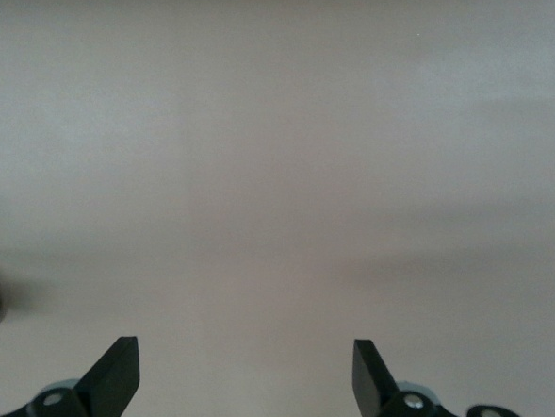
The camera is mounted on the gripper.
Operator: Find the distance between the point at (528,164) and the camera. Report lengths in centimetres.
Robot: 55.4 centimeters.
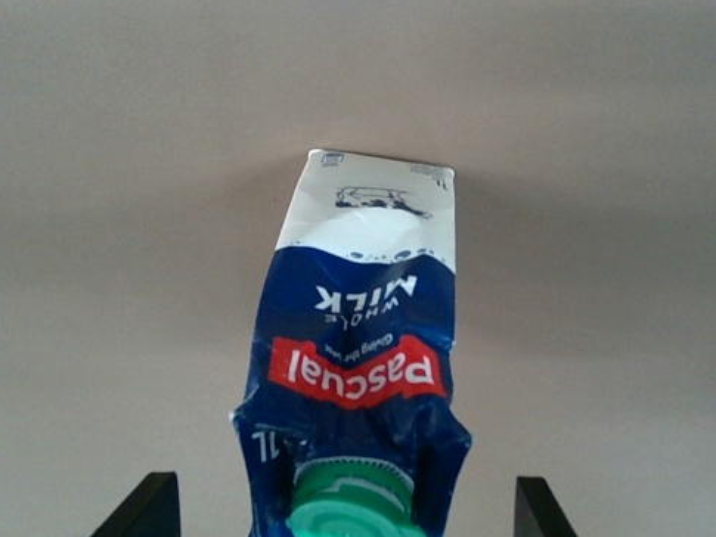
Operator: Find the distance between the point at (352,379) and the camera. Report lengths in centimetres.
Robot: 16.2 centimeters.
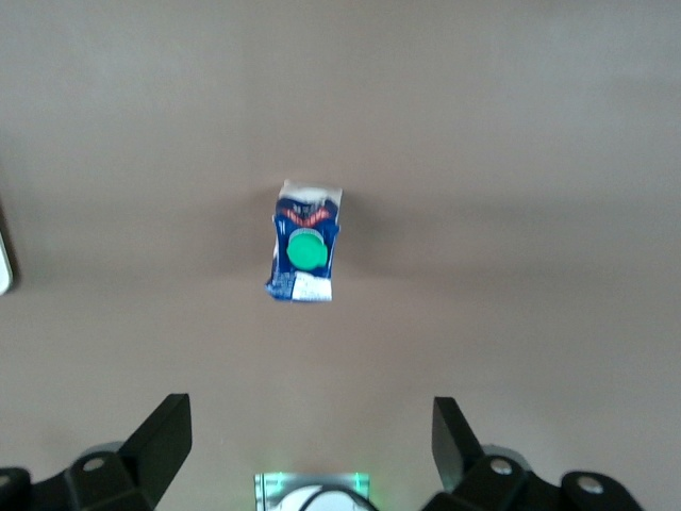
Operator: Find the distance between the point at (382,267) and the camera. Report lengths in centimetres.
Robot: 57.0 centimeters.
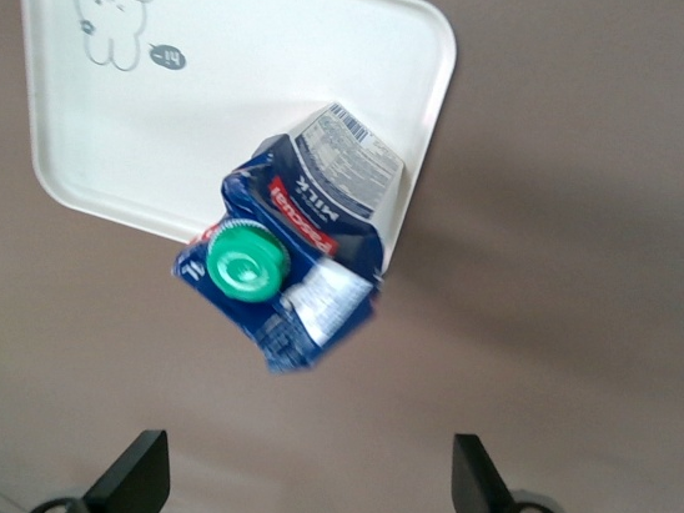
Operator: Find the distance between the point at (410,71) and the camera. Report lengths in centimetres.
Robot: 34.1 centimeters.
